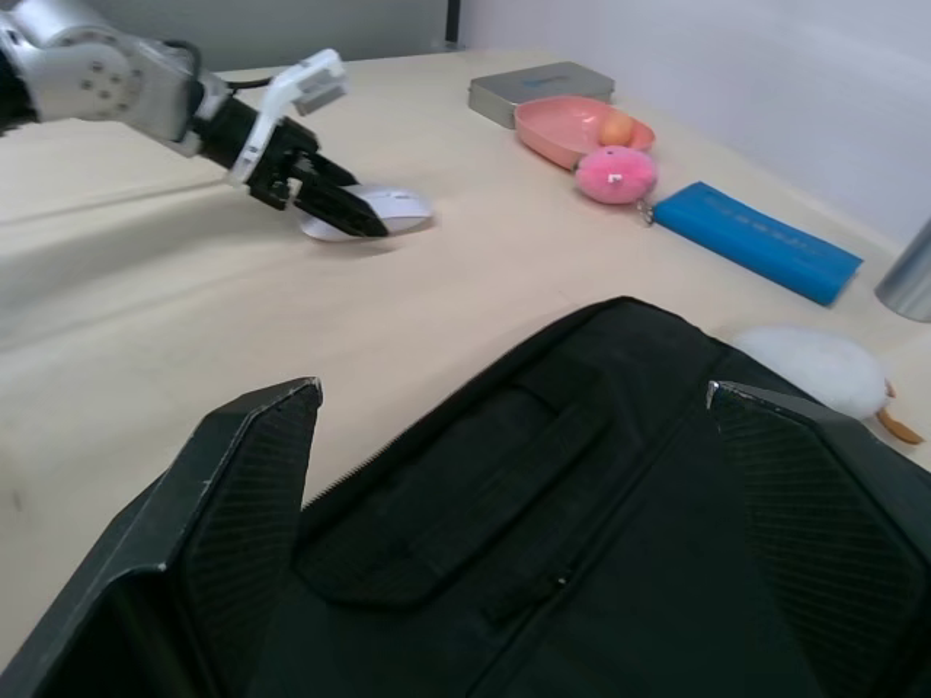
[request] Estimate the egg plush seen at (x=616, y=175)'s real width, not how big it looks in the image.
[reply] Somewhere near 5 centimeters.
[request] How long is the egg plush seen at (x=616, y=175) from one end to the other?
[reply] Looks like 8 centimeters.
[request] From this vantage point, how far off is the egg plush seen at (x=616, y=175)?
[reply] I'd estimate 53 centimeters.
